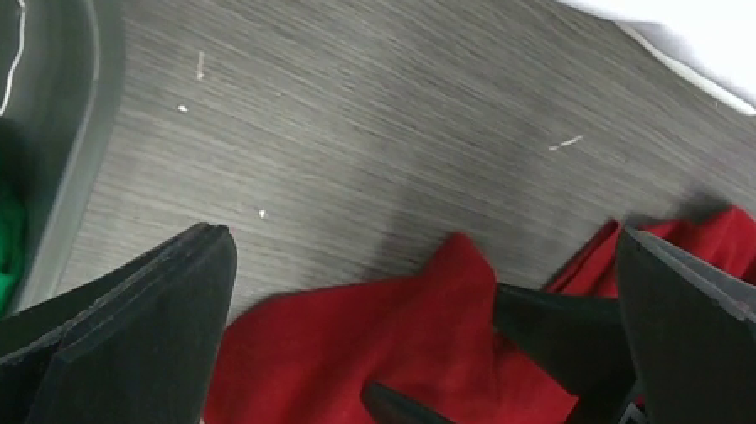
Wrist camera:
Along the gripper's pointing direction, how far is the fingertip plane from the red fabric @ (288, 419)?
0.7 cm.
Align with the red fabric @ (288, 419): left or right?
Left, as far as I can tell.
